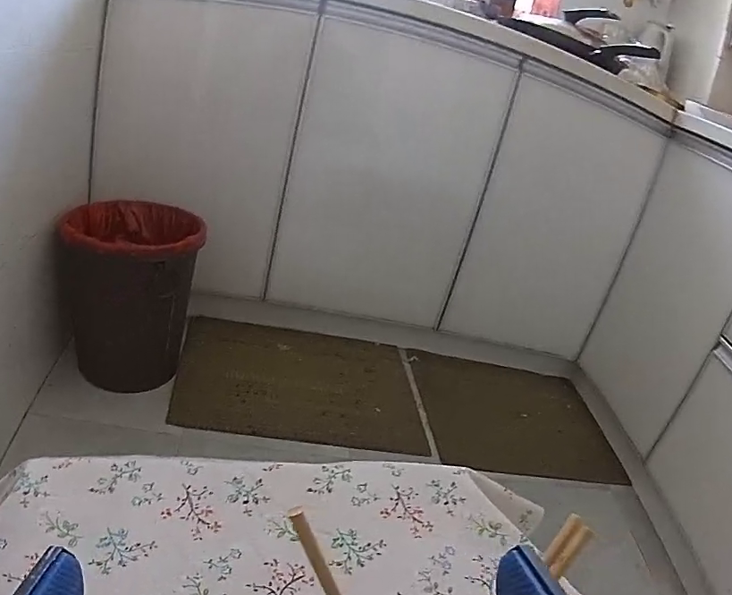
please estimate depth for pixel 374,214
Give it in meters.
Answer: 1.143 m
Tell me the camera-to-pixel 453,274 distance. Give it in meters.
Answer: 1.231 m
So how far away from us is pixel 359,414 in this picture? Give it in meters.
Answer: 1.068 m
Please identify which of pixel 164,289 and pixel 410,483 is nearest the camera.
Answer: Pixel 410,483
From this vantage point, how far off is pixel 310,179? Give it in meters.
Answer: 1.090 m
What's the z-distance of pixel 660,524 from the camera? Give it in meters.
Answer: 0.964 m
